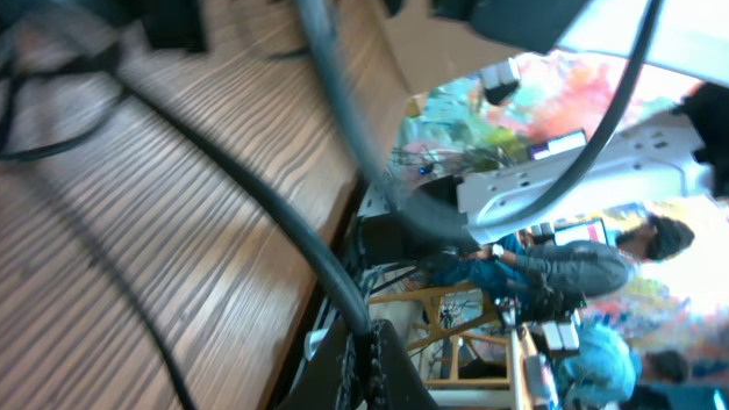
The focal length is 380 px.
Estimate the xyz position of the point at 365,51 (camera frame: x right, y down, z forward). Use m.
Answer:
(0.003, -0.270, 0.662)

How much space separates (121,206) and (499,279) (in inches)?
54.25

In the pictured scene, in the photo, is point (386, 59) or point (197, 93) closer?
point (197, 93)

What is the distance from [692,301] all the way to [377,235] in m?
2.333

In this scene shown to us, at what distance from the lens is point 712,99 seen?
0.285m

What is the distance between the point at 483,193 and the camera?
1.225 feet

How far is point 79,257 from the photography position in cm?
21.6

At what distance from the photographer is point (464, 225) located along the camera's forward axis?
14.46 inches

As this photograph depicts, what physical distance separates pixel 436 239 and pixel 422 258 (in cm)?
3.2

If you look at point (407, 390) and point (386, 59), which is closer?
point (407, 390)

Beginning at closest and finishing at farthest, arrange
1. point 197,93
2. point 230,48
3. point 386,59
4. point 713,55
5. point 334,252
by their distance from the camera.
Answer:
point 713,55
point 197,93
point 230,48
point 334,252
point 386,59

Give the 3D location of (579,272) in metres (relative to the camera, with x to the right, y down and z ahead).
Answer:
(0.783, 0.245, 1.361)

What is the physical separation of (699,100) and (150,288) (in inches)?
16.84

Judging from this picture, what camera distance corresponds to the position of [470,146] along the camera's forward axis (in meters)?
2.304

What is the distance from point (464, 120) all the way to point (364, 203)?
185.6cm

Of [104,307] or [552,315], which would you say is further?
[552,315]

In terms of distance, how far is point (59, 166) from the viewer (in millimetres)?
216

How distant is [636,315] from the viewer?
206.1 centimetres

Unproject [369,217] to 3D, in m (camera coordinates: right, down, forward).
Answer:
(0.006, 0.016, 0.466)

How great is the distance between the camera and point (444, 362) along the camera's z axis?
2.689m

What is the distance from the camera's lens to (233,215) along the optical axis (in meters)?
0.325

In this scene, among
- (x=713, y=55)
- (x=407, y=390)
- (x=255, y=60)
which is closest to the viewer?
(x=407, y=390)

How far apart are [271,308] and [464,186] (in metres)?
0.225
